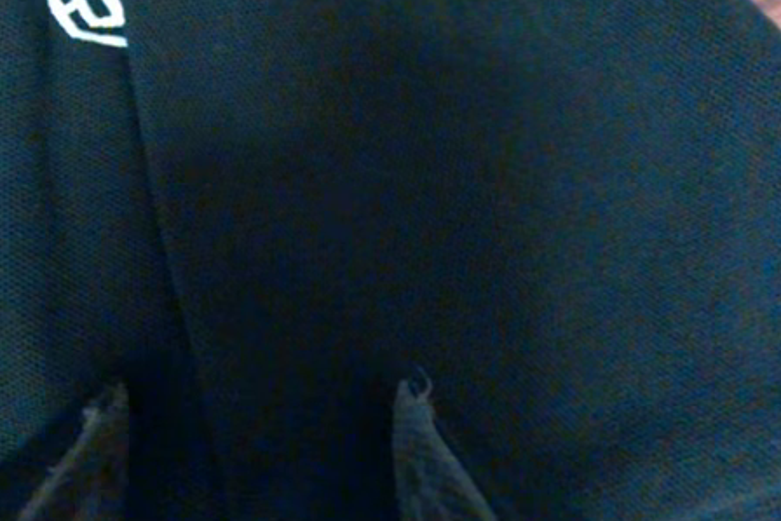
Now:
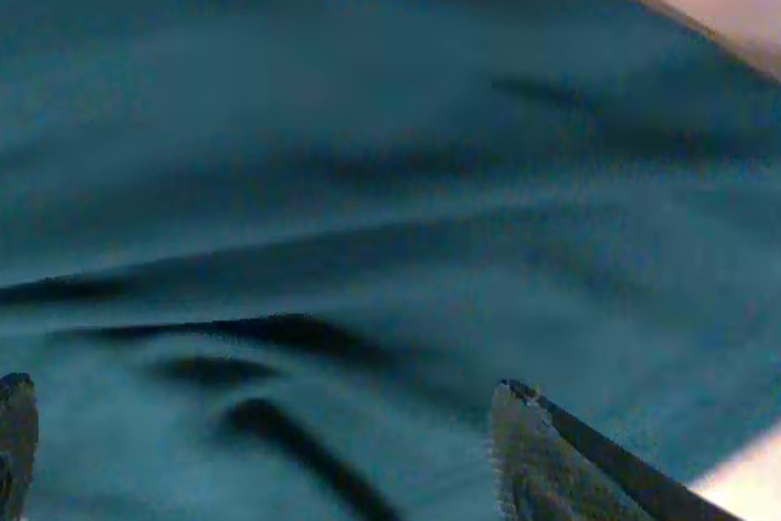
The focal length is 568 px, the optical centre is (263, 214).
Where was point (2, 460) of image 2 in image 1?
on the gripper
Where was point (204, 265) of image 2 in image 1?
out of view
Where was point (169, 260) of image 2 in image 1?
out of view
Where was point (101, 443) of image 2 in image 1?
out of view
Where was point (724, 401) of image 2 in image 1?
out of view
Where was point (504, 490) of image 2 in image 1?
on the gripper
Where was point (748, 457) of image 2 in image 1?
out of view
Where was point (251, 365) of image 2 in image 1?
out of view
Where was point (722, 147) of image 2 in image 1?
out of view
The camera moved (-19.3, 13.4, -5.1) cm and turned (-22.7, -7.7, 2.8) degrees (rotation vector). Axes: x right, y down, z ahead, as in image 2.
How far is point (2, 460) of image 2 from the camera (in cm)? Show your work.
In image 1: it moves with the camera, so can't triangulate
Depth ≈ 8.3 cm
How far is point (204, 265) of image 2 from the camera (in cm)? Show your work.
In image 1: out of view, so can't triangulate
Depth ≈ 23.3 cm
